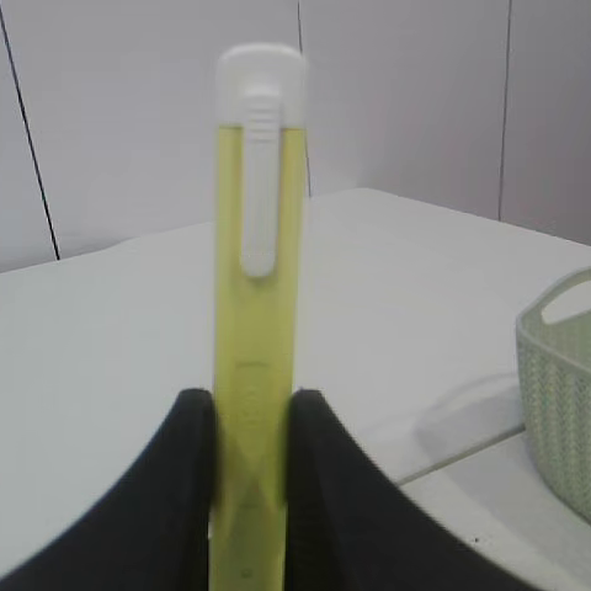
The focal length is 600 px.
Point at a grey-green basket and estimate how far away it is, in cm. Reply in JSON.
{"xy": [581, 461], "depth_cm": 28.7}
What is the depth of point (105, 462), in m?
0.394
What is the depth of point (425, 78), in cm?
99.0
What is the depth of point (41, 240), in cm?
81.3
